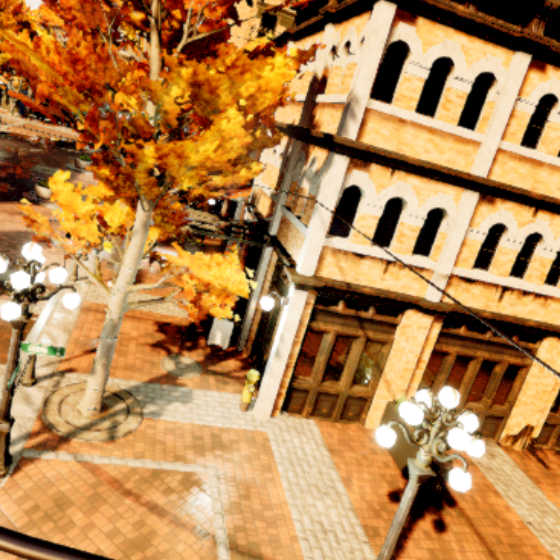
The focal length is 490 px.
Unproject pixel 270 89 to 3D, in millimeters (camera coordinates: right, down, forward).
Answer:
(-146, -2928, 7230)

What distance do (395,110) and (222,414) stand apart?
7188 mm

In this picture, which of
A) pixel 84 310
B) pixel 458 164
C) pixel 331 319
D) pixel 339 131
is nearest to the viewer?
pixel 339 131

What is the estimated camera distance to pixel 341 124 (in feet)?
30.1

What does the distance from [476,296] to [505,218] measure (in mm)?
1853

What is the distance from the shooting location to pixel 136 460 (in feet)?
28.6

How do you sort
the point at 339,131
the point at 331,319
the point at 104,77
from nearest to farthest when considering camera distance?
the point at 104,77 < the point at 339,131 < the point at 331,319

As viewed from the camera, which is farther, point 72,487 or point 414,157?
point 414,157

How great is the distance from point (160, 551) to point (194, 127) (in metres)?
6.36

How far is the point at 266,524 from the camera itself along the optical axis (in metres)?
8.31

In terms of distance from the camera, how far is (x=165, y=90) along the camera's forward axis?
23.0 ft

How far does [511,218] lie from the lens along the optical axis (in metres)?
10.7

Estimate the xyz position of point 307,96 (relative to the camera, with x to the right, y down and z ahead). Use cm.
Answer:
(67, -455, 1173)

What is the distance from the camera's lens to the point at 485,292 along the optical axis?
1125cm

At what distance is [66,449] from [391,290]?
6.97 meters

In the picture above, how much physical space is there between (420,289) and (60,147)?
36.0 m

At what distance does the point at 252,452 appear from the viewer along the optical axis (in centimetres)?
987

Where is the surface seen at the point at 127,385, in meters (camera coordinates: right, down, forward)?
(-3.30, 2.23, 10.68)

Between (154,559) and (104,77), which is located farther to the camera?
(154,559)

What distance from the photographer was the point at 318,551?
318 inches

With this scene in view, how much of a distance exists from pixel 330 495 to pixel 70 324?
7475 mm

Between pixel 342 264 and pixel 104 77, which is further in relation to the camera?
pixel 342 264

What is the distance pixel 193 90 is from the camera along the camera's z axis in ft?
23.2
